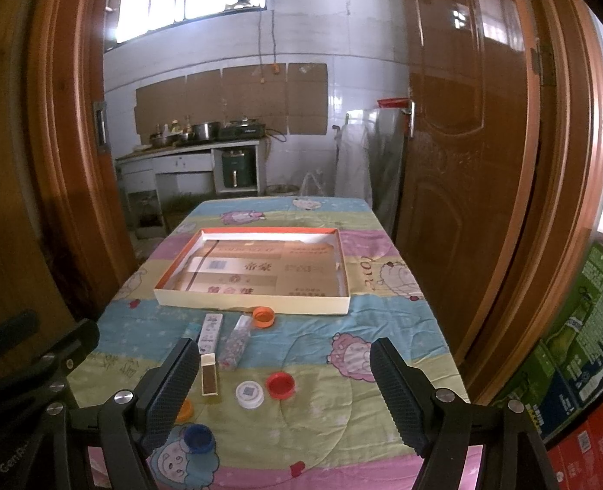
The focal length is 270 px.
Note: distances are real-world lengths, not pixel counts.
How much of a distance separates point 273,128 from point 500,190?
2.004 m

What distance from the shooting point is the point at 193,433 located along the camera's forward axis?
19.6 centimetres

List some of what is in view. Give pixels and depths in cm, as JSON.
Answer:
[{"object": "shallow tray", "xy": [247, 305], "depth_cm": 36.9}]

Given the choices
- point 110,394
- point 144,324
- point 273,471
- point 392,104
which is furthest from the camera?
point 392,104

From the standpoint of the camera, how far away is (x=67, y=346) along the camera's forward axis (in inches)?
3.44

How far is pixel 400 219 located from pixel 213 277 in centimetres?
112.5

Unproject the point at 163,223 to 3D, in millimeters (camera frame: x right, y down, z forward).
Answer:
(-1142, -200, 2006)

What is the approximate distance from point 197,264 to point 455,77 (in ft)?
2.977

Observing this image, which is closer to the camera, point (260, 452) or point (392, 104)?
point (260, 452)

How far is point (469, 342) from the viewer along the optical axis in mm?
621

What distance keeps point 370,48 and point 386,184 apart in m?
1.325

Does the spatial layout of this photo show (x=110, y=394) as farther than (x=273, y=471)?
Yes

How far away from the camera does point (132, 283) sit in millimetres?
427

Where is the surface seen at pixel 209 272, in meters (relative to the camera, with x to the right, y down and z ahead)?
(-0.166, 0.048, 0.459)

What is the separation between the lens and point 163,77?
6.190 feet

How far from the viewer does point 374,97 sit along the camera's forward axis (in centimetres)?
203.6

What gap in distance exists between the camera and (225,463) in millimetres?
179

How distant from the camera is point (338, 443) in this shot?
204 mm
